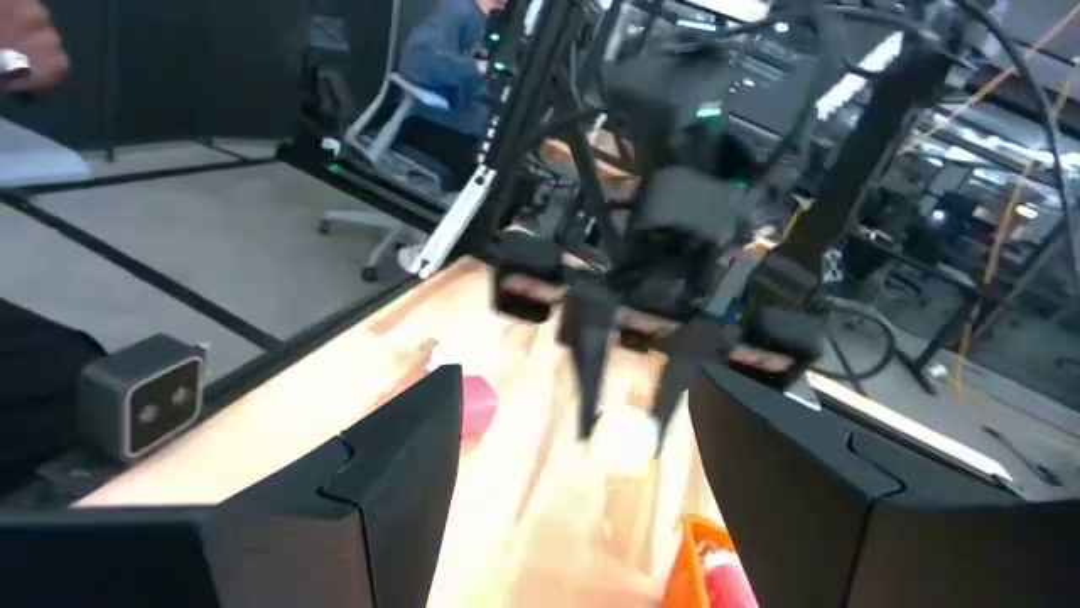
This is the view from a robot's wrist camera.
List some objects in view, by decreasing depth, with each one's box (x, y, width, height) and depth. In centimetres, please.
1. pink block: [462, 377, 36, 64], 38.2 cm
2. orange plastic bin: [662, 515, 82, 93], 29.2 cm
3. gray power outlet box: [78, 334, 128, 129], 25.2 cm

